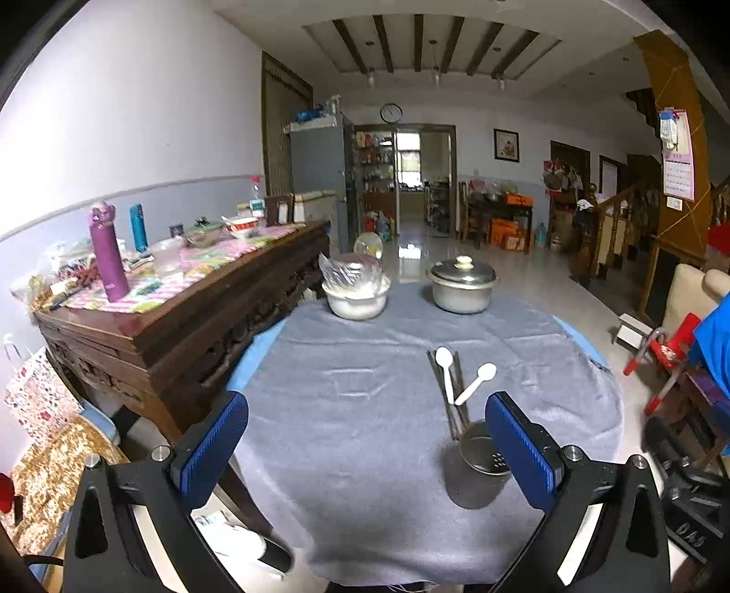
Point column 430, row 166 is at a depth of 4.46 m.
Going straight from point column 189, row 136 to point column 200, row 181 covers 0.35 m.
Along the camera's viewing axis, point column 445, row 165 is 4.36 m out.
The range from the camera to point column 485, row 394 is 0.47 m.
